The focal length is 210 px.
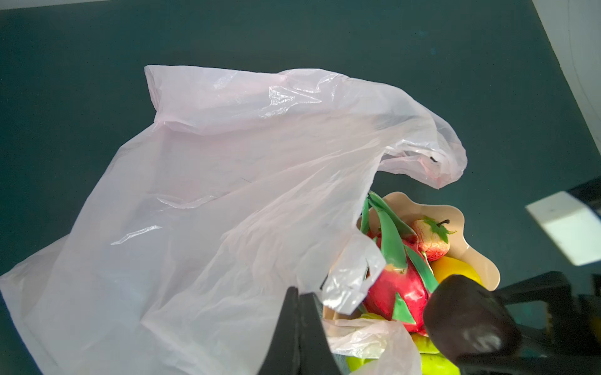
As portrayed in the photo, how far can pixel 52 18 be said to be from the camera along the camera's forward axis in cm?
32.5

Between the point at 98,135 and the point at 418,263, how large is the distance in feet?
1.539

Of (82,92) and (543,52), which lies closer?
(82,92)

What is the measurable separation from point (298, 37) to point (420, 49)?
9.55 inches

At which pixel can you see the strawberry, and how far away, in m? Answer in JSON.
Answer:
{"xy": [432, 241], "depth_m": 0.284}

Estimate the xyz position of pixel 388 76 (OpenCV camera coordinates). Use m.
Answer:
(0.168, -0.185, 0.393)

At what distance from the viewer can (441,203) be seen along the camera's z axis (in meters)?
0.374

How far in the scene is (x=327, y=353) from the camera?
0.062 meters

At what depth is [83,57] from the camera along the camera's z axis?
323 millimetres

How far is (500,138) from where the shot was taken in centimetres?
41.1

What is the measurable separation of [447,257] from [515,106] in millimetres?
357

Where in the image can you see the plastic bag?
[228, 194]

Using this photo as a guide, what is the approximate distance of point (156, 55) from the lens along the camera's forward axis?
1.108 ft

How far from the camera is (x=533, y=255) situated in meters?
0.386

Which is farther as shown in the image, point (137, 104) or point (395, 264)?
point (137, 104)

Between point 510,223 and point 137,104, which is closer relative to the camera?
point 137,104

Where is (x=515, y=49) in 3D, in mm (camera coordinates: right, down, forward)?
(464, -264, 449)

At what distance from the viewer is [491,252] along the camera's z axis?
0.376 m

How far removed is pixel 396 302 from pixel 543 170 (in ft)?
1.423
